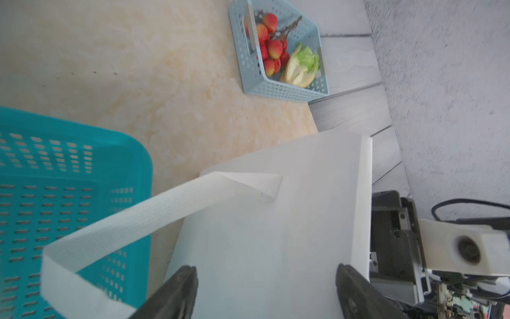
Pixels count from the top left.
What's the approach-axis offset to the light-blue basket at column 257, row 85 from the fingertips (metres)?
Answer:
0.352 metres
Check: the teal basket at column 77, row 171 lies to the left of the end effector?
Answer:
yes
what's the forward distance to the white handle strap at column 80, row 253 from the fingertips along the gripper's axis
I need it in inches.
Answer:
0.9 inches
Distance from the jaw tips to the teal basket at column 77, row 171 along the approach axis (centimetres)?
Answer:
12.0 centimetres
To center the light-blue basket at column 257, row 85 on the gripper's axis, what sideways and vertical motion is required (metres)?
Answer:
left: 0.006 metres, up: 0.064 metres
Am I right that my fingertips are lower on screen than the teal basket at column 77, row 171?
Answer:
yes
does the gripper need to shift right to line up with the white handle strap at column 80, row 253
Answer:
no
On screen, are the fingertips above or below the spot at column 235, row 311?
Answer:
above
